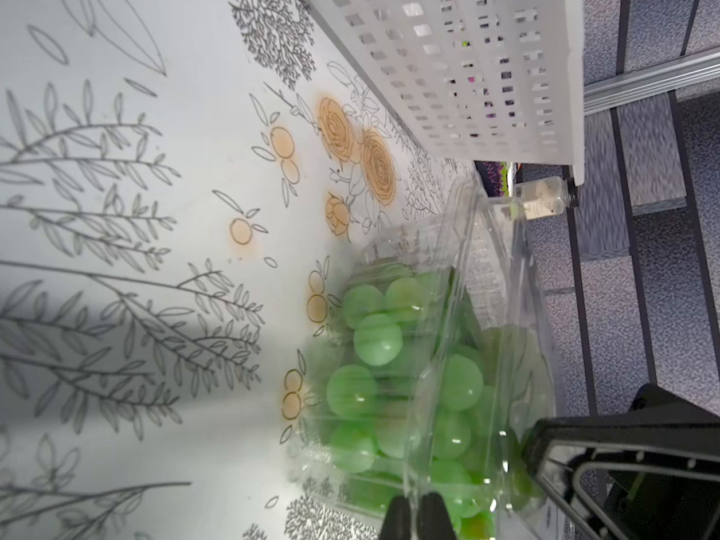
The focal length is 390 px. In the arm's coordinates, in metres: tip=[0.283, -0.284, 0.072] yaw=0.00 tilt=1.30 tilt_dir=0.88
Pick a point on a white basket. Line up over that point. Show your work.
White basket: pixel (460, 30)
Where the gripper would land: (247, 500)
Offset right in the picture ≈ 0.012 m
Offset up in the picture ≈ 0.162 m
Picture right, in the arm's axes = (cos(yaw), sin(yaw)) = (cos(0.00), sin(0.00)) = (1.000, 0.000)
Picture up, in the arm's axes = (-sin(yaw), cos(yaw)) = (0.000, 1.000)
Move = offset right · picture right + offset up · picture up = 0.012 · (1.000, 0.000) + 0.162 · (0.000, 1.000) = (0.012, 0.162) m
Target = tip + move = (0.283, -0.284) + (0.012, 0.162) = (0.295, -0.122) m
Distance to move = √(0.012² + 0.162²) = 0.162 m
Lined up to begin with (within 0.02 m)? 0.162 ≥ 0.02, so no
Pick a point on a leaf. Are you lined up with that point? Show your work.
Leaf: pixel (116, 23)
Where the gripper would land: (247, 500)
Offset right in the picture ≈ -0.066 m
Offset up in the picture ≈ 0.106 m
Picture right, in the arm's axes = (cos(yaw), sin(yaw)) = (cos(0.00), sin(0.00)) = (1.000, 0.000)
Picture up, in the arm's axes = (-sin(yaw), cos(yaw)) = (0.000, 1.000)
Move = offset right · picture right + offset up · picture up = -0.066 · (1.000, 0.000) + 0.106 · (0.000, 1.000) = (-0.066, 0.106) m
Target = tip + move = (0.283, -0.284) + (-0.066, 0.106) = (0.217, -0.178) m
Distance to move = √((-0.066)² + 0.106²) = 0.125 m
Lined up (within 0.02 m)? 0.125 ≥ 0.02, so no
